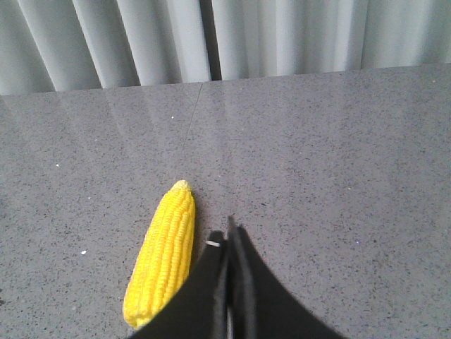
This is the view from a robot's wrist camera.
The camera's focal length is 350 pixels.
Which direction and how far sideways to align the fingertips with the corn near (163, 253)? Answer in centimeters. Return JSON. Use signs: + is right. Answer: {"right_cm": -6.0}
Tell me the along-axis distance from the gripper's tips to the corn near (163, 253). Answer in centimeters. Return JSON. Answer: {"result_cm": 17.2}
